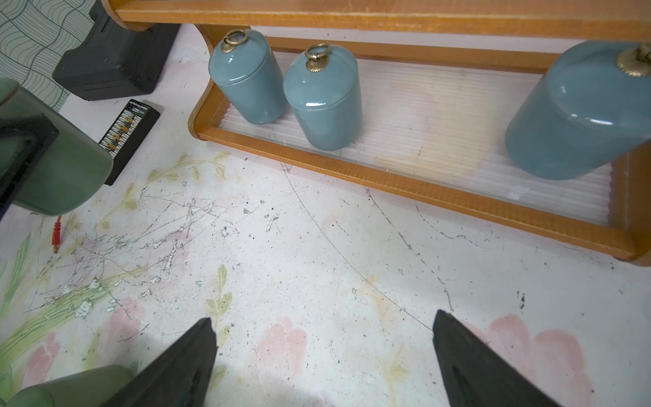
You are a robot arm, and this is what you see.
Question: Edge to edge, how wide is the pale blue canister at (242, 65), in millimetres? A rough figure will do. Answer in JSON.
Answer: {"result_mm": 72}

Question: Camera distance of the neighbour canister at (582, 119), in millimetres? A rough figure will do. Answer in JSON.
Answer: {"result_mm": 152}

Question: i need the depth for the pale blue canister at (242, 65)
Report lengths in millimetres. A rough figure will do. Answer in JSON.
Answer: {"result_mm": 245}

